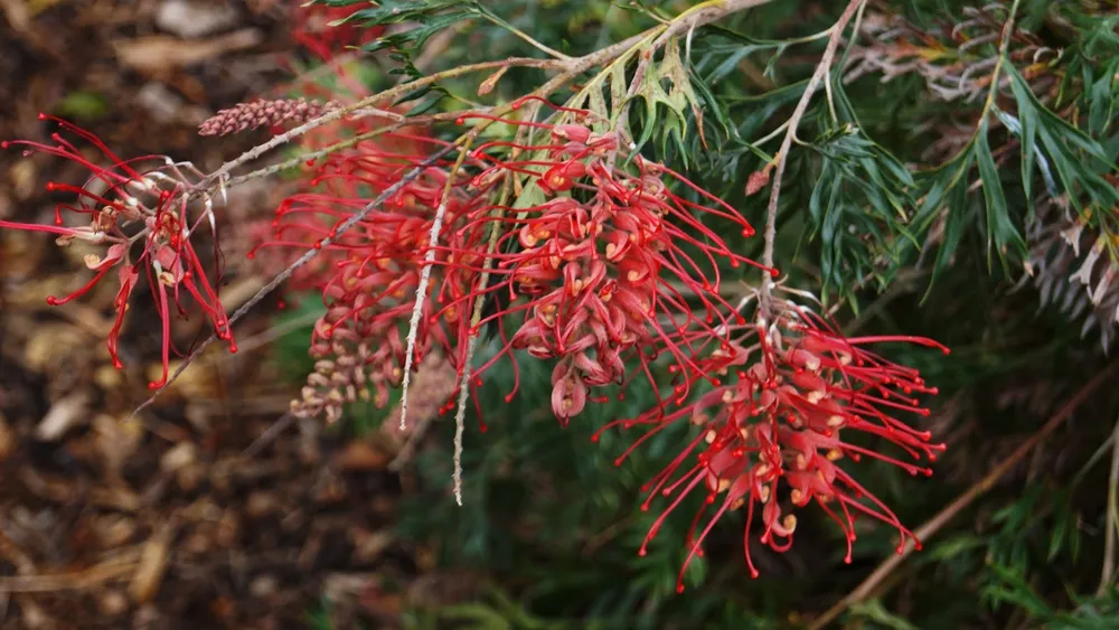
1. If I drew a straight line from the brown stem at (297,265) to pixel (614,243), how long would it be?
8.3 cm.
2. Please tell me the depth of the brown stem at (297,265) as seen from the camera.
39.9 cm.
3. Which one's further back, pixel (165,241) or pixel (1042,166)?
Pixel (1042,166).
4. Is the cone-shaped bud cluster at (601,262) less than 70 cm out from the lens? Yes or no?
Yes.
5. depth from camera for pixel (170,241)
41.0 cm.
